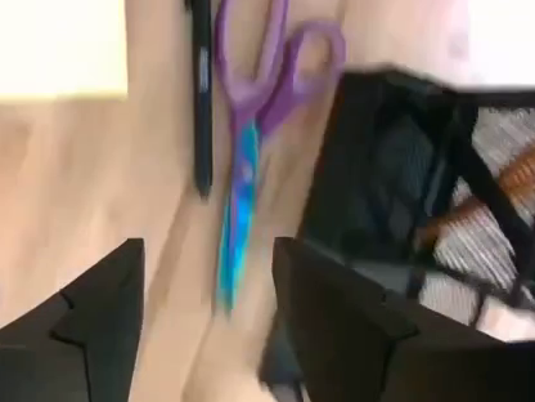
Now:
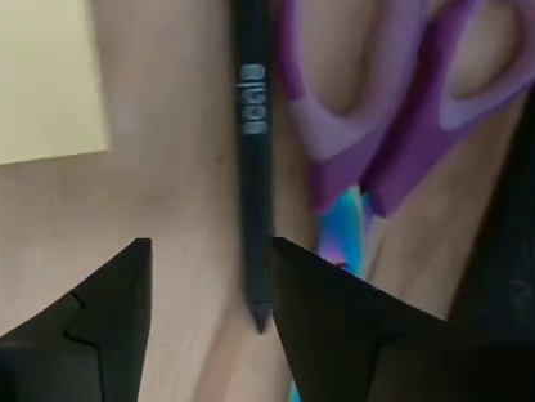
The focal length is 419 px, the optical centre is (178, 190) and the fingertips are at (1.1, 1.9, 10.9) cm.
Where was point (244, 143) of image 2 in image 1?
[199, 94]
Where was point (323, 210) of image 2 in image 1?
[237, 133]
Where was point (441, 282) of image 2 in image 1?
[300, 183]
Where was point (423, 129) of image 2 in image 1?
[285, 93]
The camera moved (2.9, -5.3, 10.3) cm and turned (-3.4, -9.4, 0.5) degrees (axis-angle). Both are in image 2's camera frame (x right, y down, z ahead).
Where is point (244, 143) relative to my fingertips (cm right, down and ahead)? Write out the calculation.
Match in image 1: (199, 94)
Lens distortion: small
Corrected for the turn = (199, 94) rotated by (3.4, 9.4, -0.5) degrees = (269, 64)
Disparity in y = 64 − 143 = -79 px
Pixels from centre = 64 − 190 = -126 px
Depth = (focal length × move down − pixels from centre × move ahead) / disparity = (419 × (-5.3) − (-126) × 10.3) / (-79) = (-2220.7 − (-1297.8)) / (-79) = -922.9 / (-79) = 11.7 cm
Right of the camera = (x − centre x) × depth / focal length = (244 − 178) × 11.7 / 419 = 1.8 cm
Down from the camera = (y − centre y) × depth / focal length = (143 − 190) × 11.7 / 419 = -1.3 cm
From the fingertips = (right, down, depth) − fingertips = (1.8, -1.3, 11.7) − (1.1, 1.9, 10.9) = (0.7, -3.2, 0.8) cm
Between the fingers? no
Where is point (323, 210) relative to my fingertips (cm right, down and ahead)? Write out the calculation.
Match in image 1: (237, 133)
Lens distortion: small
Corrected for the turn = (237, 133) rotated by (3.4, 9.4, -0.5) degrees = (310, 104)
Disparity in y = 104 − 210 = -106 px
Pixels from centre = 104 − 190 = -86 px
Depth = (focal length × move down − pixels from centre × move ahead) / disparity = (419 × (-5.3) − (-86) × 10.3) / (-106) = (-2220.7 − (-885.8)) / (-106) = -1334.9 / (-106) = 12.6 cm
Right of the camera = (x − centre x) × depth / focal length = (323 − 178) × 12.6 / 419 = 4.4 cm
Down from the camera = (y − centre y) × depth / focal length = (210 − 190) × 12.6 / 419 = 0.6 cm
From the fingertips = (right, down, depth) − fingertips = (4.4, 0.6, 12.6) − (1.1, 1.9, 10.9) = (3.3, -1.3, 1.7) cm
Between the fingers? no
